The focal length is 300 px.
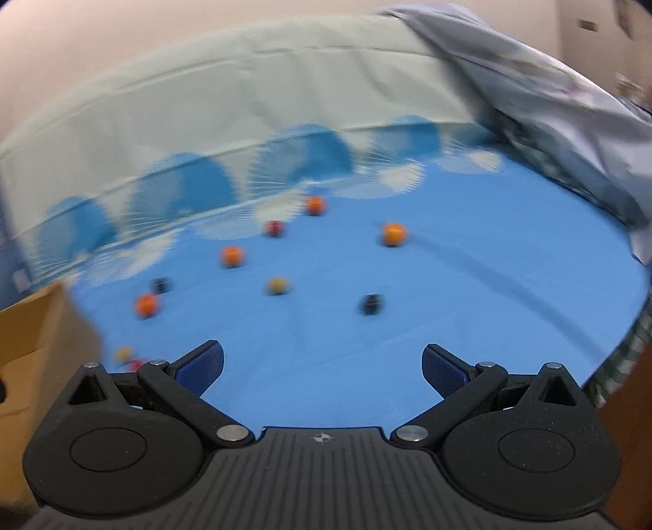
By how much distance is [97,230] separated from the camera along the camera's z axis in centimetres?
56.7

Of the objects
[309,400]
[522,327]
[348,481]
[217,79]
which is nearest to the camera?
[348,481]

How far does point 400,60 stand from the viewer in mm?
657

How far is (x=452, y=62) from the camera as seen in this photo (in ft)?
2.28

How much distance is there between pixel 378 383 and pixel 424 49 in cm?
86.3

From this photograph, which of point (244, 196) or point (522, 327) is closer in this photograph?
point (522, 327)

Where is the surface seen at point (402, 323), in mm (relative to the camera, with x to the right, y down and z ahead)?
(100, 64, 374)

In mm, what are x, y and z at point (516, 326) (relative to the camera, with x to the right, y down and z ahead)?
(253, 70, 340)

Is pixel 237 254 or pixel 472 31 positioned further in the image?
pixel 472 31

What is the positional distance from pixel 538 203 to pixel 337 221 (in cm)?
47.9

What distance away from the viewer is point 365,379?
1.046ft

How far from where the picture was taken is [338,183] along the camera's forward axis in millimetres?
709

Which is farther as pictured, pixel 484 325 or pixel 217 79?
pixel 217 79

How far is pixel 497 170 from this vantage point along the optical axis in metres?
0.71

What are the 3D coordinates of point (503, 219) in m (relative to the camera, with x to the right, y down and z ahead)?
(0.364, -0.108, 0.533)

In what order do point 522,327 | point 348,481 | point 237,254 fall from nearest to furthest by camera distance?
point 348,481
point 522,327
point 237,254

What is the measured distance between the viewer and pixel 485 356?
1.040 feet

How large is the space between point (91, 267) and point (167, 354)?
41.3cm

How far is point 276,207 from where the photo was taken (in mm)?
654

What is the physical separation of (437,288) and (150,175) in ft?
2.03

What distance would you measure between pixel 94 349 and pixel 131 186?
1.210 feet

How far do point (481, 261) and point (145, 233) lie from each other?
69.2 cm

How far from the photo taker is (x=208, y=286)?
47.8 cm
